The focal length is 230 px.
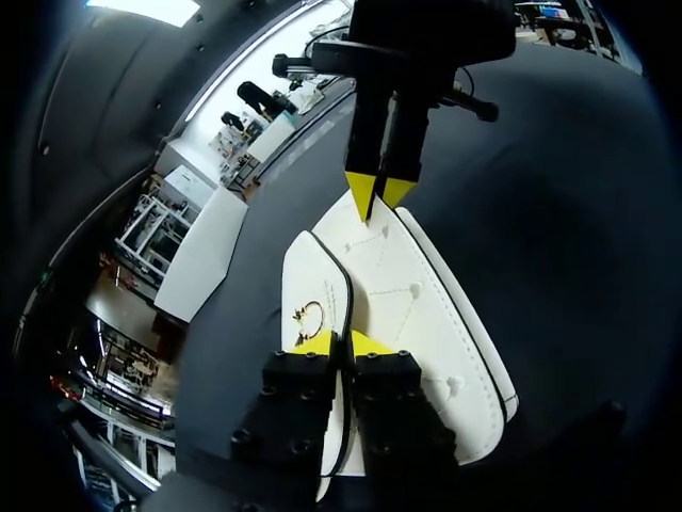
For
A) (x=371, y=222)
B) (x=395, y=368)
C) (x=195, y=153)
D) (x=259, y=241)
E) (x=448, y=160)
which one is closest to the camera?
(x=395, y=368)

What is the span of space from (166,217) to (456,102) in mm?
4420

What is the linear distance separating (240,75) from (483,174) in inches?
228.25

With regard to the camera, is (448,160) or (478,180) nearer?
(478,180)

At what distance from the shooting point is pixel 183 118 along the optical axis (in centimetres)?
364.4

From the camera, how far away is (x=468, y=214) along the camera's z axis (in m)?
0.168

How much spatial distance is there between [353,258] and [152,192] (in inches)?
193.44

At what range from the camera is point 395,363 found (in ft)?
0.256

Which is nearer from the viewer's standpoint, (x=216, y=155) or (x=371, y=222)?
(x=371, y=222)

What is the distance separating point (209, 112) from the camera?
394.1cm

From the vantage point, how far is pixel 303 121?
1.395m

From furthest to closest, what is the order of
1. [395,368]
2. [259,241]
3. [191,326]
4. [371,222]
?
1. [191,326]
2. [259,241]
3. [371,222]
4. [395,368]

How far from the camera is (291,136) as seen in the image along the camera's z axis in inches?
49.44

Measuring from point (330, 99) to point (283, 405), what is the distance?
5.403 ft

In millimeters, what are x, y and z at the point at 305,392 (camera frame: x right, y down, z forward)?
(-13, 50, 70)

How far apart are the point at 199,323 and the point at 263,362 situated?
16.17 inches

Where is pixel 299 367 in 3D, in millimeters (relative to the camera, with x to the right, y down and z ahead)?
(-16, 44, 79)

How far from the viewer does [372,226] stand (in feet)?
0.513

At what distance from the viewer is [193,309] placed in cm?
58.1

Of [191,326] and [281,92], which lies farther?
[281,92]

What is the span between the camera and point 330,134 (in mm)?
600

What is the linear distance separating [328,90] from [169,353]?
4809mm

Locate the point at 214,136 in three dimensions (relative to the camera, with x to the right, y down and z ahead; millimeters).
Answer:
(-3086, -2902, 4354)
